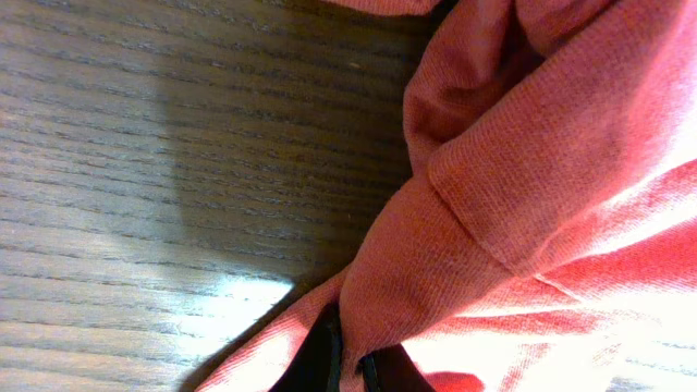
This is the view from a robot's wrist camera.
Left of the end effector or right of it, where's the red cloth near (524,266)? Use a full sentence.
To center on the red cloth, the arm must translate right.
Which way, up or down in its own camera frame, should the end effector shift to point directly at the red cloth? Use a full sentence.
In image space, the end effector points at the red cloth after moving up.
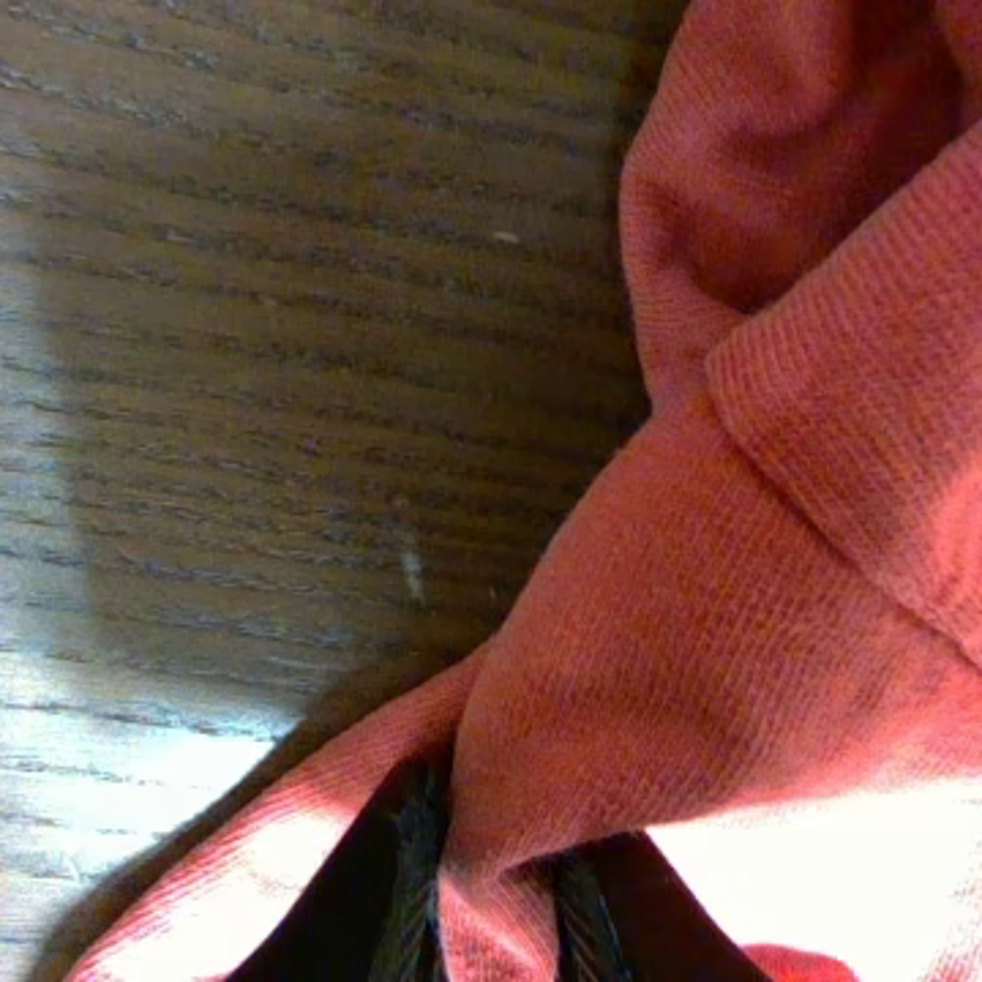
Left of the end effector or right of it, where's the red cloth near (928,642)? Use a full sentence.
To center on the red cloth, the arm must translate right.
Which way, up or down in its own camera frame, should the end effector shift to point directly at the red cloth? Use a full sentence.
In image space, the end effector points at the red cloth after moving up.
